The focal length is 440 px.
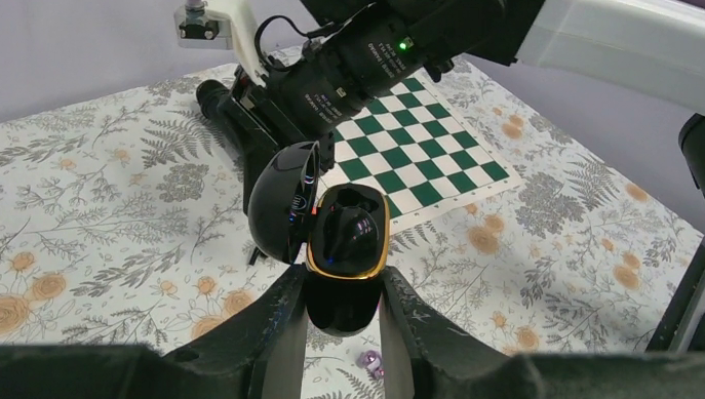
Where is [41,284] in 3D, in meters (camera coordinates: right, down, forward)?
(-0.294, 0.080, 0.407)

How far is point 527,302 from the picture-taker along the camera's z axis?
0.546 m

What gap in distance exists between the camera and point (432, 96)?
795mm

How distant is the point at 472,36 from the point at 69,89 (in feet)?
1.695

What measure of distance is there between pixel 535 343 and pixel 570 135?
0.495 meters

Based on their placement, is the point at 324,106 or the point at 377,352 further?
the point at 377,352

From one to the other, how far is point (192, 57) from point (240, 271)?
0.362 m

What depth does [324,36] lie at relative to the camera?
1.076 ft

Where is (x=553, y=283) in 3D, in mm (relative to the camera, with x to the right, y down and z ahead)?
(265, 111, 578)

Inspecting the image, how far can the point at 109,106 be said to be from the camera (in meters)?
0.578

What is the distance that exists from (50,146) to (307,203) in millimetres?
528

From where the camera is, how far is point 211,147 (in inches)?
22.78

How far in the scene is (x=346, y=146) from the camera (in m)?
0.647

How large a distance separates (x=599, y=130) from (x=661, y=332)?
39.2 centimetres

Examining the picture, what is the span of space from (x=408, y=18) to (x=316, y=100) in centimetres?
8.7

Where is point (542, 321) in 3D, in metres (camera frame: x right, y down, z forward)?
(0.232, 0.149, 0.532)

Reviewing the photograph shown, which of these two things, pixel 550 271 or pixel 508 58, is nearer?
pixel 508 58

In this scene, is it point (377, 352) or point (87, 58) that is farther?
point (87, 58)

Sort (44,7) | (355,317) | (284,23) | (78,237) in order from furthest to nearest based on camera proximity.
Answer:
(284,23) > (44,7) > (78,237) > (355,317)

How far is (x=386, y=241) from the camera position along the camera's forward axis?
12.2 centimetres

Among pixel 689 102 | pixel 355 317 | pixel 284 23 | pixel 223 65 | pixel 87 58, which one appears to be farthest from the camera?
pixel 284 23

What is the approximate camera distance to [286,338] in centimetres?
9.0

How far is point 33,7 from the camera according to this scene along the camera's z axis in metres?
0.472
